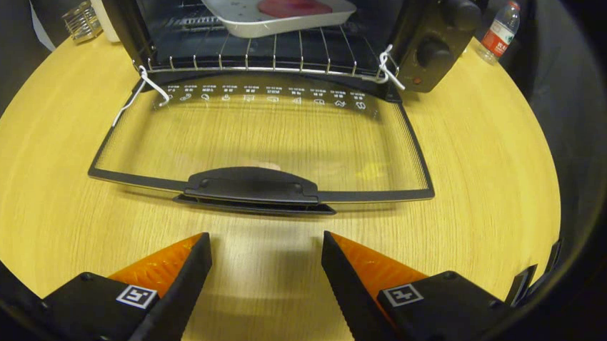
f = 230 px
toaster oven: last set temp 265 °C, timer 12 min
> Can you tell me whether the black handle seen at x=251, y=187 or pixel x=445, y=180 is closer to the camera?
That would be the black handle seen at x=251, y=187.
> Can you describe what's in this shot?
An open toaster oven sits on a round wood-look table with a pale tray holding something red on its rack, and two gripper fingers with orange parts reach in from the bottom.
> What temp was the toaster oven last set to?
It was last set to 265 °C.
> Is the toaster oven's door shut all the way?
No, the door is folded down open.
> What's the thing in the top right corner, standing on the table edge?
A plastic bottle with a red label
